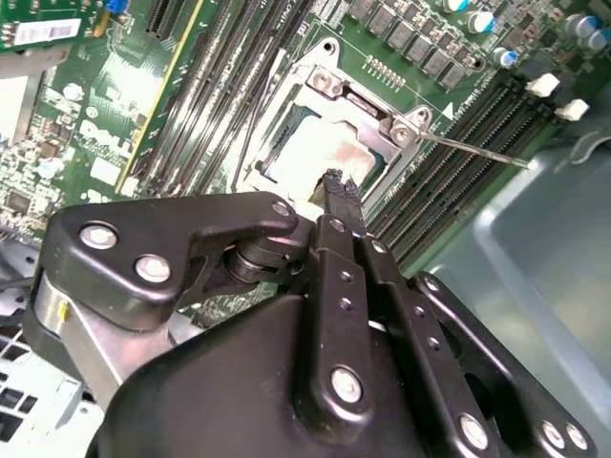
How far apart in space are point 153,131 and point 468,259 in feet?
0.567

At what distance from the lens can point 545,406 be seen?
86 mm

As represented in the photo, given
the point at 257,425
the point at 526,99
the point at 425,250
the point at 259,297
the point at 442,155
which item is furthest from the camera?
the point at 259,297

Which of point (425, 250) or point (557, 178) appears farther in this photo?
point (425, 250)

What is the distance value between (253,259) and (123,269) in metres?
0.044

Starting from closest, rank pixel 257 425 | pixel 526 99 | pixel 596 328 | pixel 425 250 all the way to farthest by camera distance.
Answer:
pixel 257 425, pixel 596 328, pixel 526 99, pixel 425 250

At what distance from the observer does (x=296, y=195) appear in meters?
0.201

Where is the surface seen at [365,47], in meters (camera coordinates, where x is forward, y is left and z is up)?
(0.170, -0.028, 0.081)

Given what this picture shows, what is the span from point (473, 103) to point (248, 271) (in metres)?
0.143

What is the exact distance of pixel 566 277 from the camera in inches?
6.04

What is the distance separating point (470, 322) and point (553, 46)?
14.1 centimetres

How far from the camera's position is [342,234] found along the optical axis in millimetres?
117

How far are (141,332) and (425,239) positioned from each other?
18.2 cm

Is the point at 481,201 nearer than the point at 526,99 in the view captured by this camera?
No

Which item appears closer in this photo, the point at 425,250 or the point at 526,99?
the point at 526,99

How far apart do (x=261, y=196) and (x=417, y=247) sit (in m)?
0.138

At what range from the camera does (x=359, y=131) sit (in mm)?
183

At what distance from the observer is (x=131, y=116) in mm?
188

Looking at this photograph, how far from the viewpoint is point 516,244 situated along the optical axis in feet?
0.604

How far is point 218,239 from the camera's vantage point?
92mm

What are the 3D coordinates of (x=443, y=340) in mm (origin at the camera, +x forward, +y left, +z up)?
(87, -32, -26)

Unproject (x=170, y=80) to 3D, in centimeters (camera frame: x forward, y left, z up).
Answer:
(15.3, 5.4, 6.0)

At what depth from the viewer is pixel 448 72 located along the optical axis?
0.558 ft
